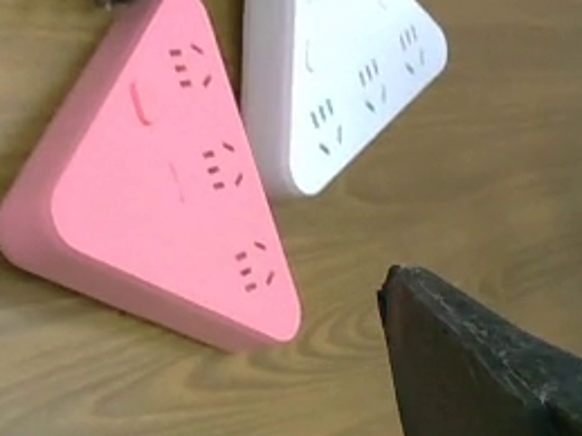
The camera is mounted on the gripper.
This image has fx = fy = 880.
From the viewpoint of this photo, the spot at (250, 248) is 0.35 meters away.
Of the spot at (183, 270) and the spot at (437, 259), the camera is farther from the spot at (437, 259).
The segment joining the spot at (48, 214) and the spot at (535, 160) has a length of 0.39 meters.
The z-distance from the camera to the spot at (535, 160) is 0.58 meters.
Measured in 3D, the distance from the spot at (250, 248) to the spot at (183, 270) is 0.04 meters.
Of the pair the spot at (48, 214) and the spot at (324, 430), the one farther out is the spot at (324, 430).
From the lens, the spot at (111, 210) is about 0.29 meters away.
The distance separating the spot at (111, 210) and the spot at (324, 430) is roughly 0.17 meters.
